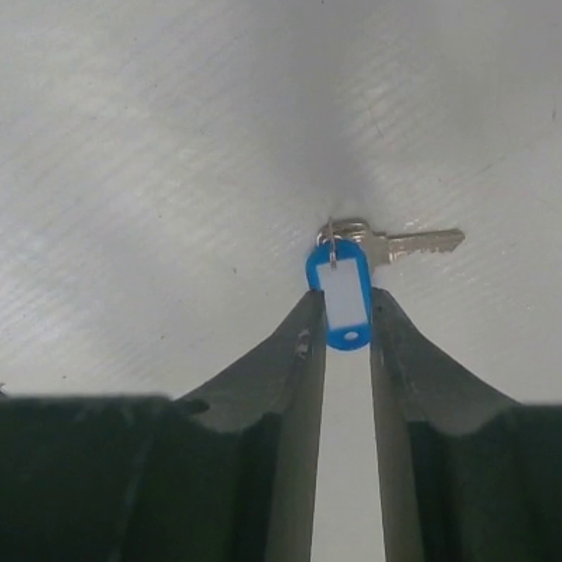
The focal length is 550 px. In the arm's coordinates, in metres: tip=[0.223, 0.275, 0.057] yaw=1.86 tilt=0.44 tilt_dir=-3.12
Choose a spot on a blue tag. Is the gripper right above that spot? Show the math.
Blue tag: pixel (344, 283)
Spot straight below the gripper: (332, 231)
Error right in the picture ~ 0.004 m
Error up in the picture ~ -0.020 m
Picture right, in the arm's axes = (cos(yaw), sin(yaw)) = (cos(1.86), sin(1.86)) = (-0.285, 0.958)
Picture up, in the arm's axes = (-sin(yaw), cos(yaw)) = (-0.958, -0.285)
Move = error right * picture right + error up * picture up = 0.004 * (-0.285, 0.958) + (-0.020) * (-0.958, -0.285) = (0.018, 0.010) m
New position = tip + move = (0.223, 0.275) + (0.018, 0.010) = (0.241, 0.285) m
Distance to move = sqrt(0.018**2 + 0.010**2) = 0.021 m
Lined up (within 0.02 m)? 0.021 >= 0.02, so no
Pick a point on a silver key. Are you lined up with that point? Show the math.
Silver key: pixel (382, 247)
Spot straight below the gripper: (332, 231)
Error right in the picture ~ 0.019 m
Error up in the picture ~ -0.008 m
Picture right, in the arm's axes = (cos(yaw), sin(yaw)) = (cos(1.86), sin(1.86)) = (-0.285, 0.958)
Picture up, in the arm's axes = (-sin(yaw), cos(yaw)) = (-0.958, -0.285)
Move = error right * picture right + error up * picture up = 0.019 * (-0.285, 0.958) + (-0.008) * (-0.958, -0.285) = (0.002, 0.020) m
New position = tip + move = (0.223, 0.275) + (0.002, 0.020) = (0.225, 0.295) m
Distance to move = sqrt(0.002**2 + 0.020**2) = 0.02010 m
Lined up (within 0.02 m)? 0.02010 >= 0.02, so no
